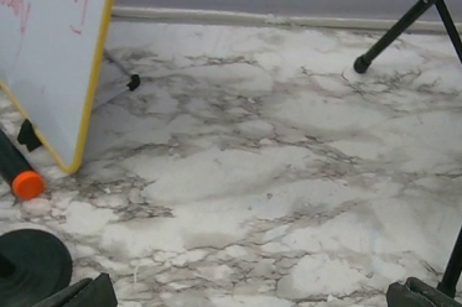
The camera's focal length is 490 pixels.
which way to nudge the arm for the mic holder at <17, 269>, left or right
Left.
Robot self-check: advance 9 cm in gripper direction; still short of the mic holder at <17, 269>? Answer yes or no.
Yes.
